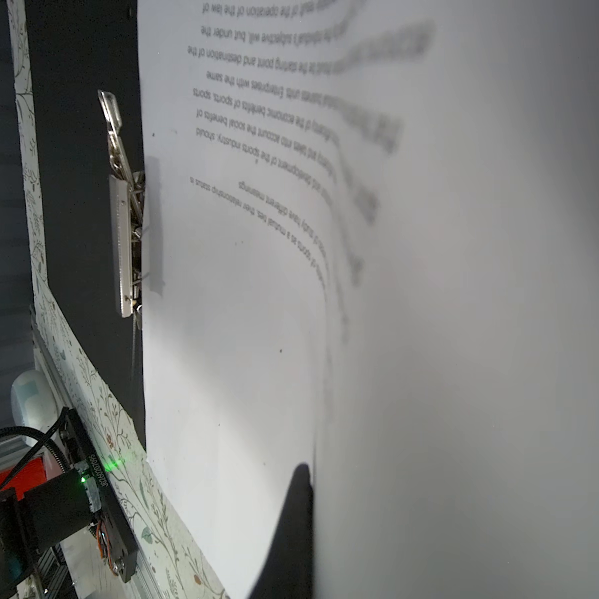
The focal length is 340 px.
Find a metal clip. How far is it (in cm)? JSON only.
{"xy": [127, 183], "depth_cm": 15.3}
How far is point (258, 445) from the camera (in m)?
0.15
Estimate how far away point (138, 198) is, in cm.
17.0
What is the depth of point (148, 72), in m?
0.16
